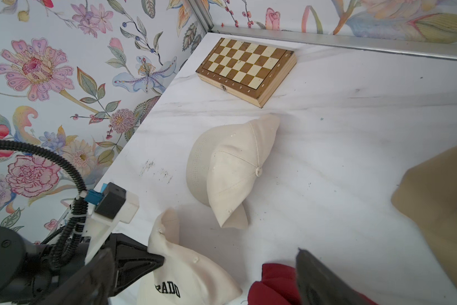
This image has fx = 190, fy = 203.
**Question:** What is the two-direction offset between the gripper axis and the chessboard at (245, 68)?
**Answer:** To line the gripper up with the chessboard at (245, 68) in its own frame, it should move 9.4 centimeters to the right and 6.4 centimeters up.

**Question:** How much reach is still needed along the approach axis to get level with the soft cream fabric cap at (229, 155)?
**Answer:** Approximately 19.5 centimeters.

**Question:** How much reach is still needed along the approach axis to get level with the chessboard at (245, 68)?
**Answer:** Approximately 40.8 centimeters.

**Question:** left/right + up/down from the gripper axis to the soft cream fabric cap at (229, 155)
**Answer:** You'd move 3.7 centimeters to the right and 3.9 centimeters down.

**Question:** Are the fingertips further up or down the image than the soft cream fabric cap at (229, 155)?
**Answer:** In the image, the fingertips appear further down.

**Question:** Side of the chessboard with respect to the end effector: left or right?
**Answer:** Looks like right.

